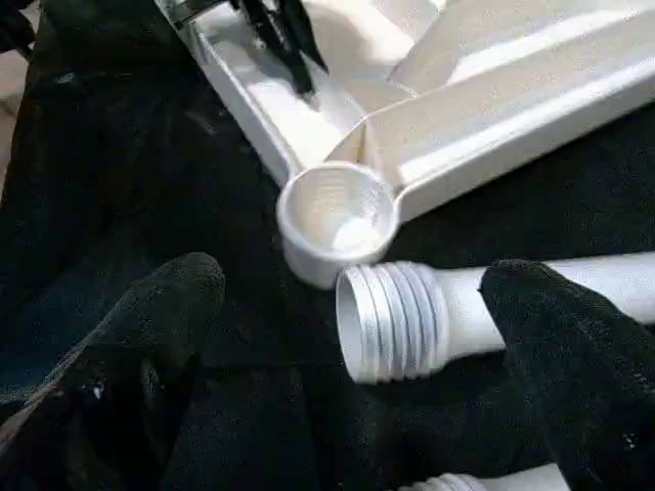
From where the picture was taken, pixel (x=450, y=390) is about 7.7 inches away.
Of pixel (x=165, y=51) and pixel (x=497, y=246), nearest the camera position is pixel (x=497, y=246).
In camera coordinates, pixel (x=70, y=18) has a depth of 12.0 inches.
The distance from pixel (x=497, y=246) to pixel (x=417, y=220) is 1.9 inches.
The z-distance from the camera to pixel (x=417, y=220) is 9.6 inches.
The depth of pixel (x=432, y=261) is 9.0 inches.
The distance separating pixel (x=450, y=390) and pixel (x=165, y=51) is roughly 11.8 inches.
The camera's distance to pixel (x=490, y=409) comes out to 7.6 inches.
